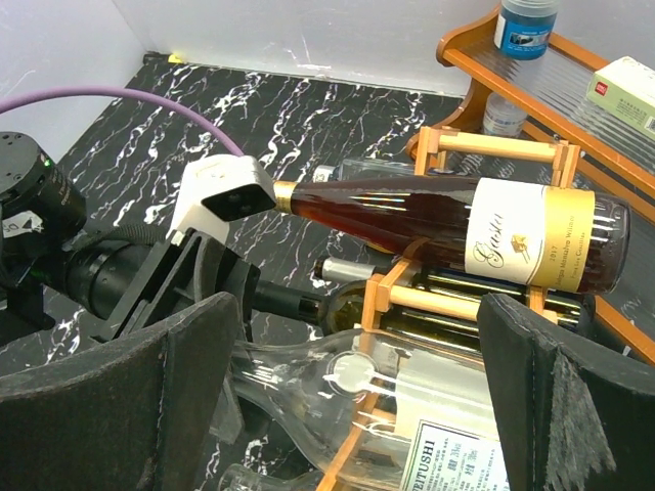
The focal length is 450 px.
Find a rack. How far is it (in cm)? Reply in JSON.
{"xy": [623, 168], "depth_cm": 41.3}
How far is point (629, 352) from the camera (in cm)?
49.0
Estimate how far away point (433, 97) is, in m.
0.750
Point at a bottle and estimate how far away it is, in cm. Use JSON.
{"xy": [520, 232], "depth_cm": 30.3}
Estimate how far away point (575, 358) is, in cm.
8.7
